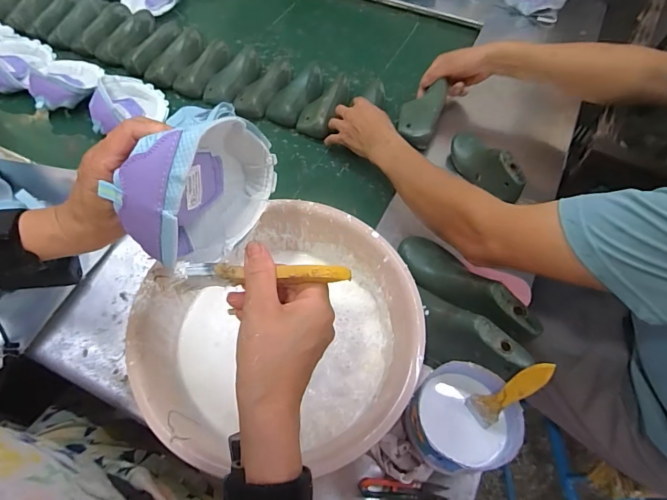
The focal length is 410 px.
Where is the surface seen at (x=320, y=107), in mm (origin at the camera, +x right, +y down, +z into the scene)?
(-26, -269, 779)

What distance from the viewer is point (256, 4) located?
1048mm

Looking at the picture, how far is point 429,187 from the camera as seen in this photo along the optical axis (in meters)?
0.542

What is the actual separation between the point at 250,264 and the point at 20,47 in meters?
0.940

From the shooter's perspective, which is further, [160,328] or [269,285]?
[160,328]

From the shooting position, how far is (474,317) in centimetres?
48.8

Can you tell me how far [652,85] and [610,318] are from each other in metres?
0.363

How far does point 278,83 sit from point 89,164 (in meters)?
0.585

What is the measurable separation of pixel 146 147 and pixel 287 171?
1.516 ft

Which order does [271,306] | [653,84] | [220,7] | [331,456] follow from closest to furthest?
[271,306], [331,456], [653,84], [220,7]

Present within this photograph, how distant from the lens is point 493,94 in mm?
877

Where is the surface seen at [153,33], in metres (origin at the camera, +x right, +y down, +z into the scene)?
(-0.391, -0.469, 0.881)

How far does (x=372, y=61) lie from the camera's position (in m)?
0.941

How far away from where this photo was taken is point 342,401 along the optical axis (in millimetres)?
474

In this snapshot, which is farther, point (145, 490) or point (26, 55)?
point (26, 55)

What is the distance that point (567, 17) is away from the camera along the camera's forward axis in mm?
1089

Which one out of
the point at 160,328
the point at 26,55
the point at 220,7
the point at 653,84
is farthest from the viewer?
the point at 220,7

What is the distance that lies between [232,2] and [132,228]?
95.2cm

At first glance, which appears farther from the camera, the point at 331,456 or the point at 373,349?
the point at 373,349

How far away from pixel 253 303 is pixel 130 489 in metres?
0.274

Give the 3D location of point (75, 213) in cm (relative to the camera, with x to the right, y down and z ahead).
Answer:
(-21.5, -3.0, 33.6)

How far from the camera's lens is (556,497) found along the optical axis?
3.636ft

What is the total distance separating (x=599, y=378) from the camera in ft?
1.978
